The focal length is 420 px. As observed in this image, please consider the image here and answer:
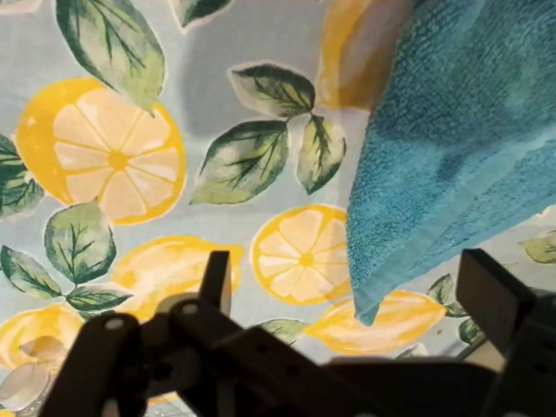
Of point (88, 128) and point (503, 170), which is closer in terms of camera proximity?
point (88, 128)

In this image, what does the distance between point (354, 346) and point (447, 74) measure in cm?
20.0

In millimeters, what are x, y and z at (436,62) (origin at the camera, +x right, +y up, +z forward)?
(63, 58, 172)

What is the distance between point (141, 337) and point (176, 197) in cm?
11.2

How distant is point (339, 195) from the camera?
218 millimetres

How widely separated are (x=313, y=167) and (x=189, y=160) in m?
0.06

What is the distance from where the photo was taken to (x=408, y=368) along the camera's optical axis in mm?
94

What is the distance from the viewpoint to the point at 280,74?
17.7 centimetres

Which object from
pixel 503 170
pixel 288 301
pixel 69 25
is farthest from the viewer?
pixel 288 301

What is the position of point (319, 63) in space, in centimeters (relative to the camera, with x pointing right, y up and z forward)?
(1.7, 5.9, 17.6)

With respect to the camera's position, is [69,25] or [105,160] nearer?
[69,25]

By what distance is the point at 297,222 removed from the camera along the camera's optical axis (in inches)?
8.96

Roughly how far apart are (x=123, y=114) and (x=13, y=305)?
0.15m

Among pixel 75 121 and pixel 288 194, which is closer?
pixel 75 121

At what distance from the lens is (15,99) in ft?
0.57

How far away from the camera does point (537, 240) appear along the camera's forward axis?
25.0cm

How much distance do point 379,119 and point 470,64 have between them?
0.04 meters

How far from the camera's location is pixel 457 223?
0.23m

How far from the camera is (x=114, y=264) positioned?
0.24 meters

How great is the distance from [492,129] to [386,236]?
0.236ft

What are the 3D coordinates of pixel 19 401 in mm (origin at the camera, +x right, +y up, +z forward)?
(-158, -118, 255)

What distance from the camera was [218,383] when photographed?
0.10 metres

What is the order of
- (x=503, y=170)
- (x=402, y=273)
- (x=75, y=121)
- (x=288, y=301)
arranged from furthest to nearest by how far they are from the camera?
(x=288, y=301), (x=402, y=273), (x=503, y=170), (x=75, y=121)
